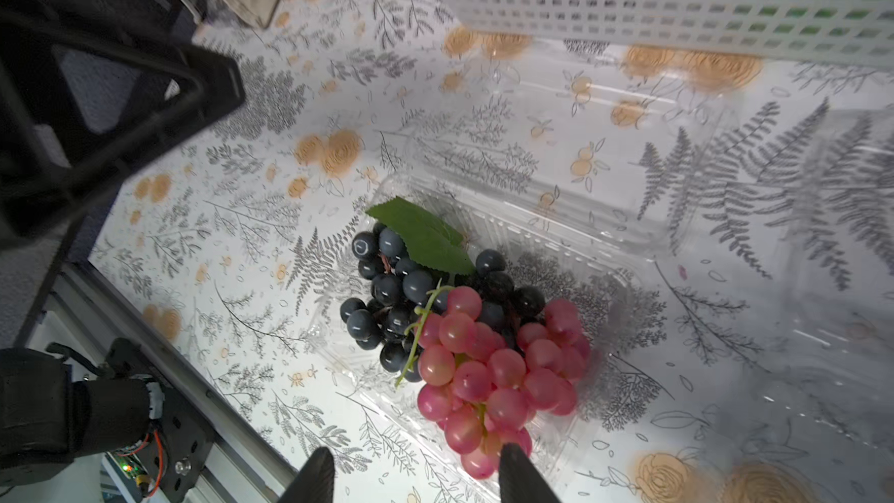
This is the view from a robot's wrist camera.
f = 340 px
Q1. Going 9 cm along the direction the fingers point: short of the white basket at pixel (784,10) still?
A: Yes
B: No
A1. A

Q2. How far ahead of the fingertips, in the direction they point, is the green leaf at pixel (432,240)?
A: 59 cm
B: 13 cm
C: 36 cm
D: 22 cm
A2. B

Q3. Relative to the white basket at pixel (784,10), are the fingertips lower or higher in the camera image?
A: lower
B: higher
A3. A

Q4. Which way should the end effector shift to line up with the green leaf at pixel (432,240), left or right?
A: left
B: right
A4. B

